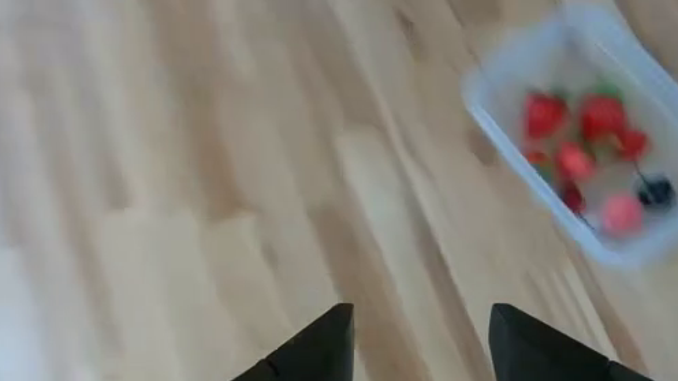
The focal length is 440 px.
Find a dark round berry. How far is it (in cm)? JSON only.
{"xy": [655, 191], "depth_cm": 33.0}
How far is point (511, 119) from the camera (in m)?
0.360
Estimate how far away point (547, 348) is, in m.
0.080
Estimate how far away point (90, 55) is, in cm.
40.1
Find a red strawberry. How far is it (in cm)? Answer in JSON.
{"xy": [546, 114], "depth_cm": 33.4}
